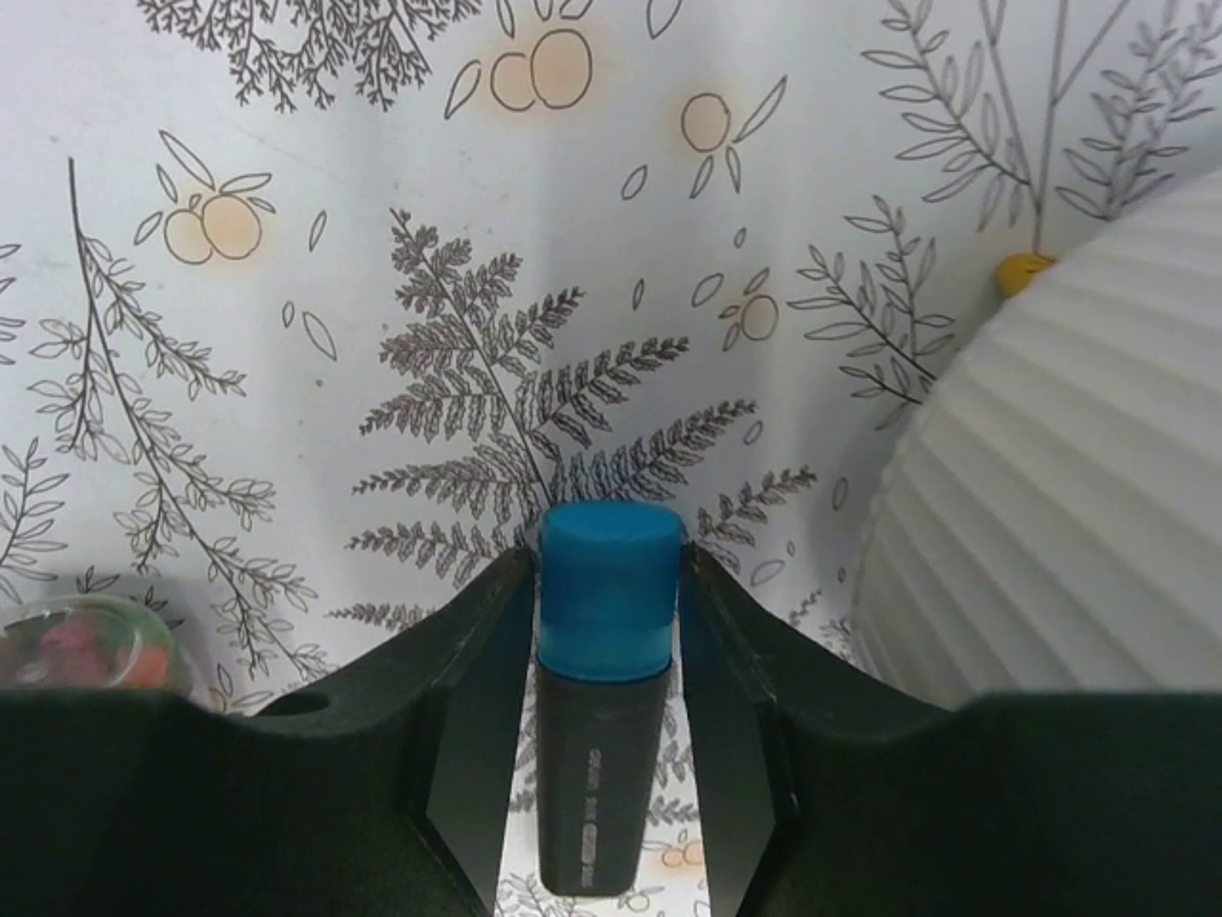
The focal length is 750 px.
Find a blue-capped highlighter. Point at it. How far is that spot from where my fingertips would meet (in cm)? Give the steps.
Where the fingertips would meet: pixel (604, 563), depth ≈ 14.9 cm
Blue-capped highlighter: pixel (608, 553), depth ≈ 13.6 cm
Forward = object depth − fingertip depth = 13.6 − 14.9 = -1.3 cm
Right of the fingertips ≈ 0.1 cm
Down from the fingertips ≈ -0.4 cm
Total distance = √(forward² + right² + down²) = √((-1.3)² + 0.1² + (-0.4)²) = 1.4 cm
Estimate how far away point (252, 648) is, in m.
0.16
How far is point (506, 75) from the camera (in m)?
0.12
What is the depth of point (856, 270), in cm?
13.1
